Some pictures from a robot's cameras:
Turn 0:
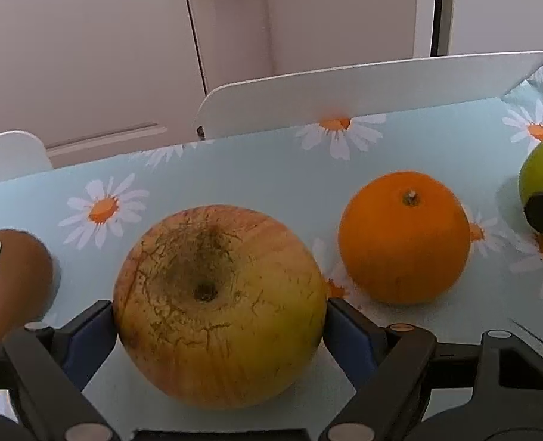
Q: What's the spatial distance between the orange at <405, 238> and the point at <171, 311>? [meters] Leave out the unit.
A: 0.093
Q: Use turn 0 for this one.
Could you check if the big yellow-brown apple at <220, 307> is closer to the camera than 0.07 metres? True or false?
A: False
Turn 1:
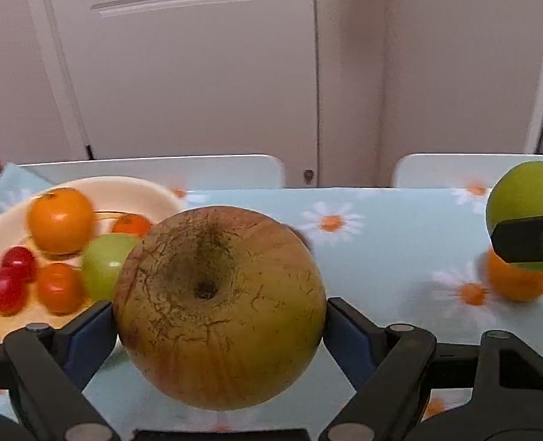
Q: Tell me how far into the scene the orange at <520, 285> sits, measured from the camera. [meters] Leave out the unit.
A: 0.281
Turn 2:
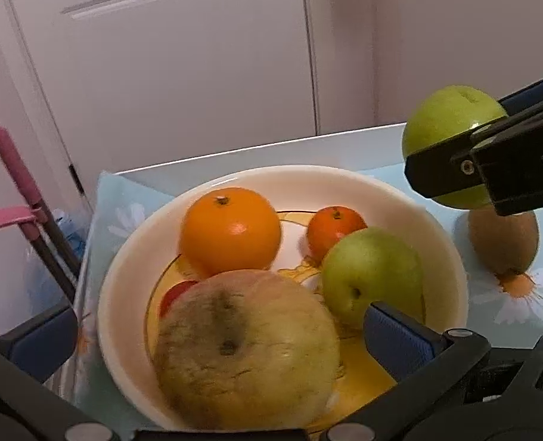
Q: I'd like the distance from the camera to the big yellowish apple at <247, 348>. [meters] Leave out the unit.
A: 0.148
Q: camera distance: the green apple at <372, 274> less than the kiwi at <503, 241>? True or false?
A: True
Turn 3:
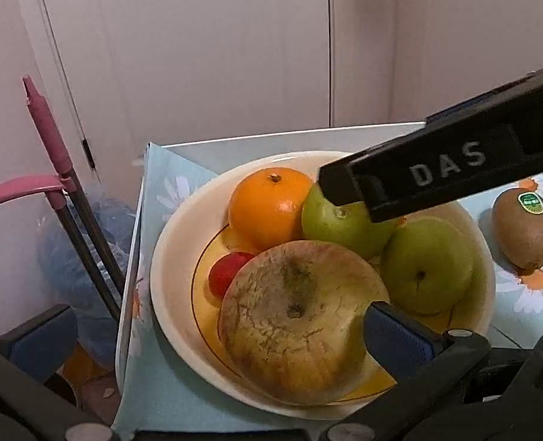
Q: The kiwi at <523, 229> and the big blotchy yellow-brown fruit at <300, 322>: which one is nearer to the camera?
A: big blotchy yellow-brown fruit
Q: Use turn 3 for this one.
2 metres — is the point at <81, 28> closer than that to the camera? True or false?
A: True
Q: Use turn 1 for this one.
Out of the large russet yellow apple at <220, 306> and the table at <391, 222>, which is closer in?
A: large russet yellow apple
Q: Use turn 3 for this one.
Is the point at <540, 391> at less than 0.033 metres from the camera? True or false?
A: False
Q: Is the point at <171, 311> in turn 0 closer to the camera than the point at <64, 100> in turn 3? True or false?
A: True
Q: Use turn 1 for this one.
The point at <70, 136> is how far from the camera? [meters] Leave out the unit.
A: 1.353
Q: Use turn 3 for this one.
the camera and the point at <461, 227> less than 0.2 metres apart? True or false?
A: False
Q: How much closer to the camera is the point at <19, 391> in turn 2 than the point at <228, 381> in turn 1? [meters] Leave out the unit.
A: 0.055
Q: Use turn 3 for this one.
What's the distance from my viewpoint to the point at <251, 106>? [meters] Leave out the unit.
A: 1.278
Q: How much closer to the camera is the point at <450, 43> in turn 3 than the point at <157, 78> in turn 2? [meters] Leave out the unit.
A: 0.275
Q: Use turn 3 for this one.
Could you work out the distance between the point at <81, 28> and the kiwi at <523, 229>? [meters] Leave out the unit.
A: 1.146
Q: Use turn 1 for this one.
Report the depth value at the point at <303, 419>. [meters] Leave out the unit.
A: 0.243
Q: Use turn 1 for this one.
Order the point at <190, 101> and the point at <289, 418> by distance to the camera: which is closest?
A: point at <289, 418>
